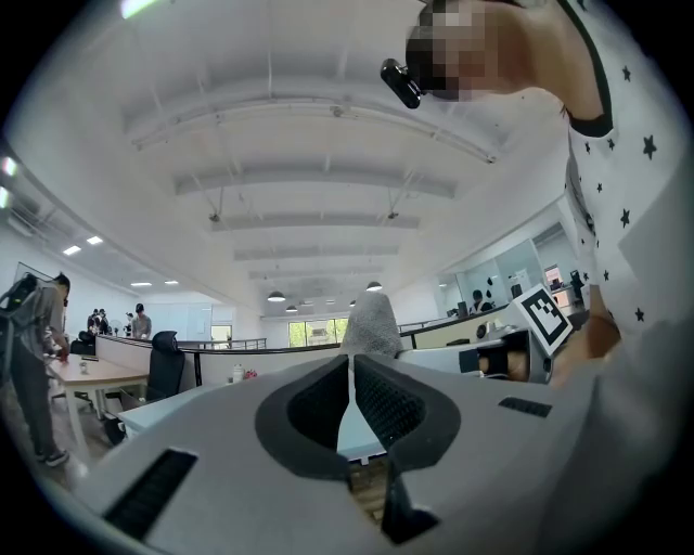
- the surface at x=338, y=265 to the surface at x=467, y=368 straight line (feet): 19
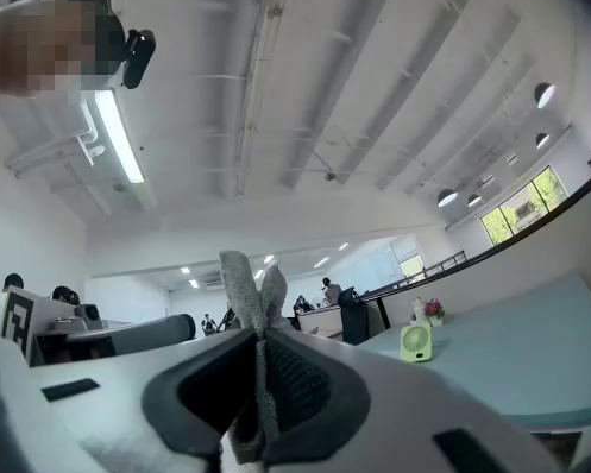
- the surface at x=395, y=228 to the surface at x=329, y=221 straight line (feet): 7
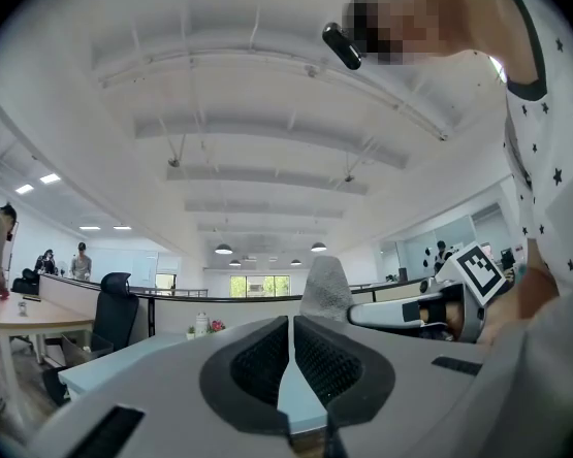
- the surface at x=213, y=214 to the surface at x=359, y=146 straight line (feet): 15
